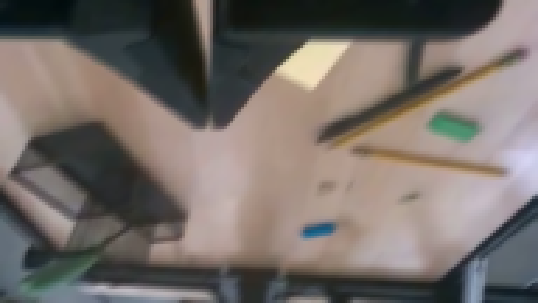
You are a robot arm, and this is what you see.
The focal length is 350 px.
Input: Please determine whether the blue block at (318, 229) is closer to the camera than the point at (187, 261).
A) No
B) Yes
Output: B
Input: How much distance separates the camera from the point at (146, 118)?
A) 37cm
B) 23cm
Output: A
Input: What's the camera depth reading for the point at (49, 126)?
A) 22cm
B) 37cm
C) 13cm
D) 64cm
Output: B
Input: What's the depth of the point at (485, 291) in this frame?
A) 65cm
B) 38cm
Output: A
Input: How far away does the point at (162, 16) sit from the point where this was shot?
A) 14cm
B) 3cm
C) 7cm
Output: C
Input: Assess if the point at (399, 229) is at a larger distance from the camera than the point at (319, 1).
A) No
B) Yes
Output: B
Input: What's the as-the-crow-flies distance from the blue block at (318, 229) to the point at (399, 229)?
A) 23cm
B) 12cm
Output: B
